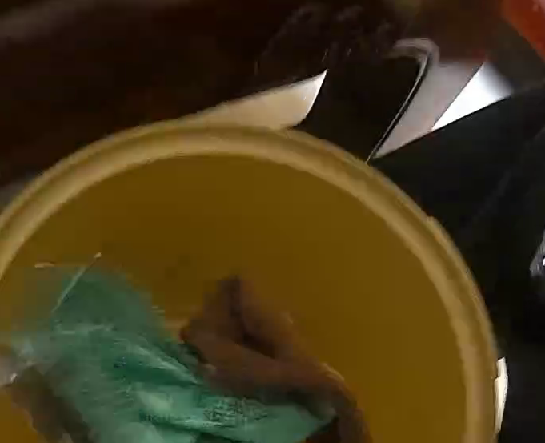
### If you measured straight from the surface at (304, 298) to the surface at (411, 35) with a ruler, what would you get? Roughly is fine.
The distance of the surface at (304, 298) from the surface at (411, 35) is about 228 mm.

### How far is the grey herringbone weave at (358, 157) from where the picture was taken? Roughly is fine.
I don't see the grey herringbone weave anywhere in the frame.

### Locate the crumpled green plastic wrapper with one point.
(140, 396)

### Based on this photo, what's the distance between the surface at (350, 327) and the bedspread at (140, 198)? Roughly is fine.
I don't see any bedspread in this image.

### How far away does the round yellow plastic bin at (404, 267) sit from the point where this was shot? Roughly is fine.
The estimated depth of the round yellow plastic bin at (404, 267) from the camera is 299 mm.

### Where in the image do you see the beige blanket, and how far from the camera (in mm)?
I don't see the beige blanket anywhere in the frame.

